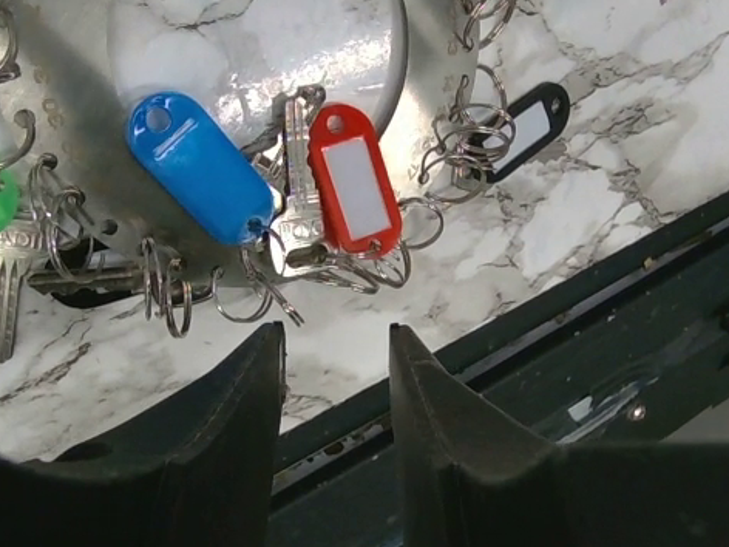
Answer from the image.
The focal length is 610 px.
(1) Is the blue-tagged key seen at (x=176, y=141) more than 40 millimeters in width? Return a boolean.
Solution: False
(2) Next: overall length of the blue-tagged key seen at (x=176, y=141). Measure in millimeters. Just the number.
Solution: 47
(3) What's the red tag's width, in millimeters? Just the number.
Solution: 22
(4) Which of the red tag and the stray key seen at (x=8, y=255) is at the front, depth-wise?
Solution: stray key
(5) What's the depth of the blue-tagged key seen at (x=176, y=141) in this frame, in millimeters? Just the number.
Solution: 160
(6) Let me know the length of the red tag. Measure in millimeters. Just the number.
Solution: 48
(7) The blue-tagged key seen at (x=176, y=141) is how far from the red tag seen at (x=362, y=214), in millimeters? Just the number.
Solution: 60
